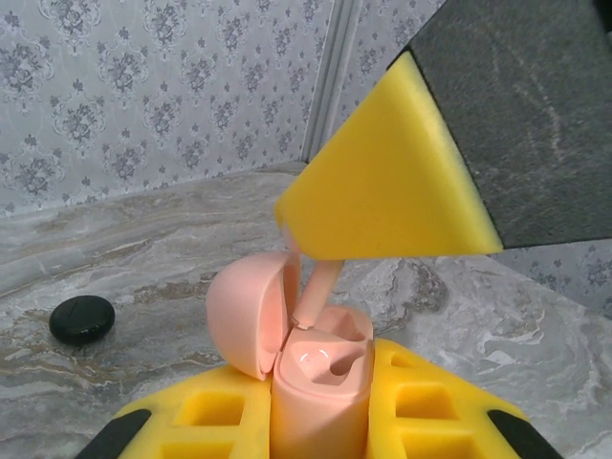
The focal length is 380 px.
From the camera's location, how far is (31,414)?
0.855 ft

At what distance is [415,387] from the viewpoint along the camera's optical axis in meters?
0.07

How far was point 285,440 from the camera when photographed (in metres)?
0.07

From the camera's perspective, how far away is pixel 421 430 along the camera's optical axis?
0.197 ft

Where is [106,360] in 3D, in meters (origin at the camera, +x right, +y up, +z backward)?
(-0.164, -0.109, -0.309)

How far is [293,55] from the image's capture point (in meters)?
0.70

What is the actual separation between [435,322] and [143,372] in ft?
1.05

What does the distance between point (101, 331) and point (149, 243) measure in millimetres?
155

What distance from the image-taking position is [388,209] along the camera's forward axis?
0.197 feet

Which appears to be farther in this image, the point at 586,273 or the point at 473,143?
the point at 586,273

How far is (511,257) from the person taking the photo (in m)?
0.68

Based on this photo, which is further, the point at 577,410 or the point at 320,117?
the point at 320,117

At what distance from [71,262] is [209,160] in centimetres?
31.8

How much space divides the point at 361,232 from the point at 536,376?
44.8 cm

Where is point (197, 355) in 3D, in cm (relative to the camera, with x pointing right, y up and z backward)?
(-9.5, -11.2, -33.5)

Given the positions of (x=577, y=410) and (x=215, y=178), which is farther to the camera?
(x=215, y=178)

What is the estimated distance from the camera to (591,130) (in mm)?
52

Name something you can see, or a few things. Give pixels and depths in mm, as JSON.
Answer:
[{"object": "pale pink earbud", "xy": [320, 285], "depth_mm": 84}, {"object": "black round puck", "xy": [81, 318], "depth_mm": 318}]
